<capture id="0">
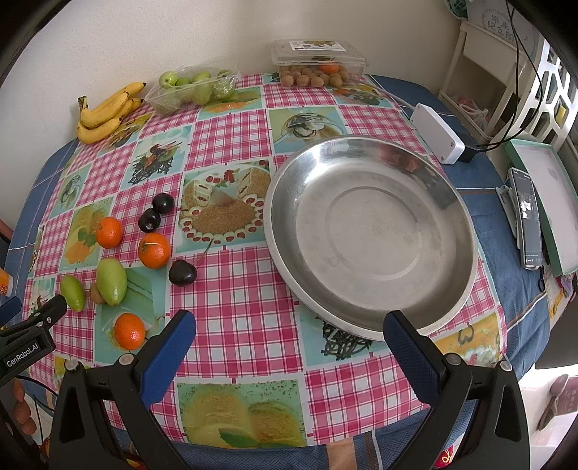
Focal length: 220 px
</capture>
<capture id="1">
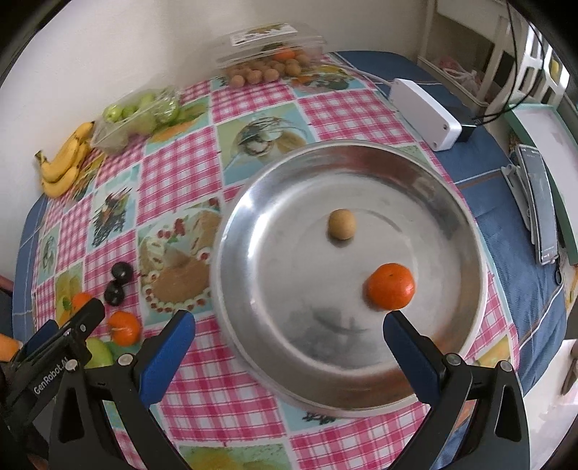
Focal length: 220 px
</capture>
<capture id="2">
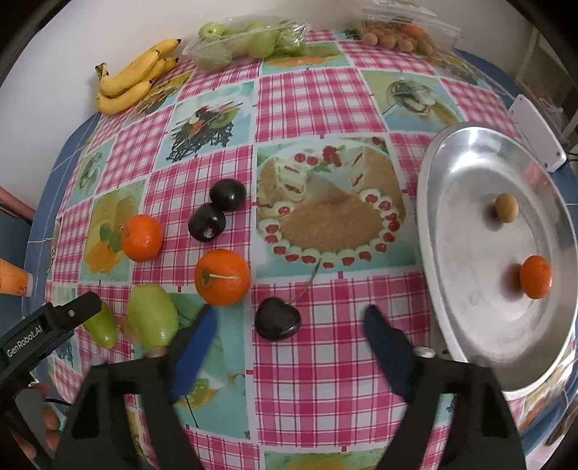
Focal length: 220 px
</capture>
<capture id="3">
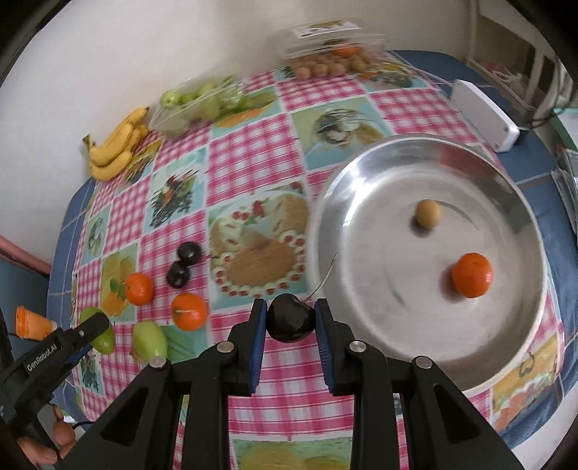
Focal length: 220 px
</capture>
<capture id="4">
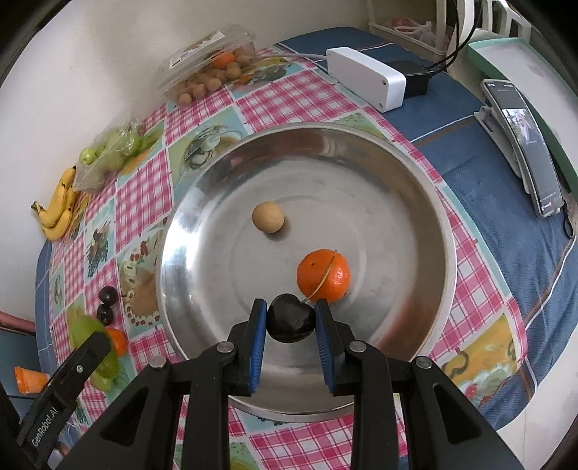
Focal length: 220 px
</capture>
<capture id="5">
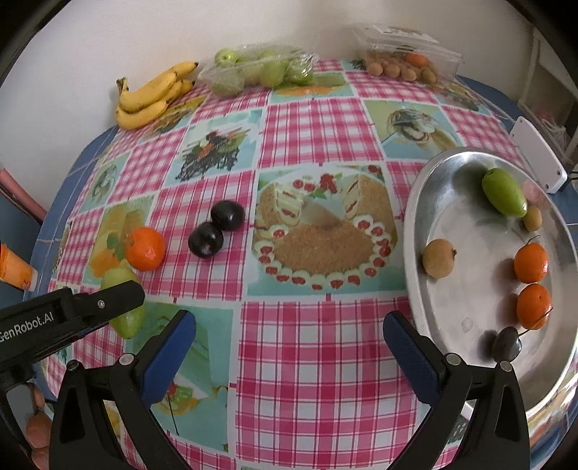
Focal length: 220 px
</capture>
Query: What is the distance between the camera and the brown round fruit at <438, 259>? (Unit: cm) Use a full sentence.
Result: The brown round fruit at <438, 259> lies at roughly 11.8 cm from the camera.
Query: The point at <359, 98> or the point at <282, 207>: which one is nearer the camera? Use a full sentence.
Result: Of the point at <359, 98> and the point at <282, 207>, the one in front from the camera's view is the point at <282, 207>.
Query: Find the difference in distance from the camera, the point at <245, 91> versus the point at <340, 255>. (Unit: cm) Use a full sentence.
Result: The extra depth of the point at <245, 91> over the point at <340, 255> is 12.7 cm.
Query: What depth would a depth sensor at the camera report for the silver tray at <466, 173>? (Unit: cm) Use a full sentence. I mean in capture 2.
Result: In camera coordinates, the silver tray at <466, 173> has a depth of 14.0 cm.
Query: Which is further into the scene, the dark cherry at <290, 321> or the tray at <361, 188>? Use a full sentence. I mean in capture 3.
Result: Depth comparison of the dark cherry at <290, 321> and the tray at <361, 188>: the farther is the tray.
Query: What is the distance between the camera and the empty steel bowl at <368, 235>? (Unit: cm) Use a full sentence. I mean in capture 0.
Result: From where the picture was taken, the empty steel bowl at <368, 235> is about 21.9 cm away.
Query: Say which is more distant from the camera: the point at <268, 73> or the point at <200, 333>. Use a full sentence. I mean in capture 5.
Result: Checking the point at <268, 73> against the point at <200, 333>, the farther from the camera turns out to be the point at <268, 73>.
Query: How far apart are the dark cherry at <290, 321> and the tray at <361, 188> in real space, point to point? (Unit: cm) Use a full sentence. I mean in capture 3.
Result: Measured in 3D, the distance from the dark cherry at <290, 321> to the tray at <361, 188> is 14.0 cm.
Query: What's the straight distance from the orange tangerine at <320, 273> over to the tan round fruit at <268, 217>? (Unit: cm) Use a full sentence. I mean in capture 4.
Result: Taking depth into account, the orange tangerine at <320, 273> and the tan round fruit at <268, 217> are 6.2 cm apart.
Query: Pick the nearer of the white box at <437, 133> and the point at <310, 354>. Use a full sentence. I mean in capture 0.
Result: In the comparison between the white box at <437, 133> and the point at <310, 354>, the closer to the camera is the point at <310, 354>.
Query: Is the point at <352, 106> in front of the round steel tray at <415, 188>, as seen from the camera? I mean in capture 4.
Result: No
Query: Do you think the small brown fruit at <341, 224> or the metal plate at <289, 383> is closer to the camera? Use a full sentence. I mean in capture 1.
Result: In the depth comparison of the small brown fruit at <341, 224> and the metal plate at <289, 383>, the closer one is the metal plate.
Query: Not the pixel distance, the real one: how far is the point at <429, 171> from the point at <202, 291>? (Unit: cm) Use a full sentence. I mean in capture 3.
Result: As the crow flies, the point at <429, 171> to the point at <202, 291> is 26.1 cm.
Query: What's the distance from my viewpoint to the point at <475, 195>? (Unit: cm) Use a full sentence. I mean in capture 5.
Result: The scene depth at the point at <475, 195> is 14.6 cm.
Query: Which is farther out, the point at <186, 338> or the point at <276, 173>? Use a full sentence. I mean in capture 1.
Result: Looking at the point at <186, 338> and the point at <276, 173>, the one further back is the point at <276, 173>.
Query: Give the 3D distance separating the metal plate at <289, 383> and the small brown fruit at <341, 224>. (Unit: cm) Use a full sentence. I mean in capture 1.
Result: In the real scene, the metal plate at <289, 383> and the small brown fruit at <341, 224> are separated by 12.6 cm, point to point.
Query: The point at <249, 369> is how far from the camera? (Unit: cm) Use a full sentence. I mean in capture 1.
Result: The point at <249, 369> is at a depth of 13.3 cm.
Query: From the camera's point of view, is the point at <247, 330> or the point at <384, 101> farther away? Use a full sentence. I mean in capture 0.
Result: Between the point at <247, 330> and the point at <384, 101>, the one that lies farther from the camera is the point at <384, 101>.
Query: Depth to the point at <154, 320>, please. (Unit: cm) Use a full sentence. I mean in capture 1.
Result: The camera is separated from the point at <154, 320> by 18.5 cm.
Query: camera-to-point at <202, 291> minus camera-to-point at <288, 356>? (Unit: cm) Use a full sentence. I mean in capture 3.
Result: From the camera, the point at <202, 291> is more distant than the point at <288, 356> by 4.3 cm.
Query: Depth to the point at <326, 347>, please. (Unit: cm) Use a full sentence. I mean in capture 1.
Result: Seen from the camera, the point at <326, 347> lies at a depth of 16.2 cm.
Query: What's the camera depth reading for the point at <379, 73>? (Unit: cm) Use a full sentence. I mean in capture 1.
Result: The photo places the point at <379, 73> at a depth of 28.4 cm.
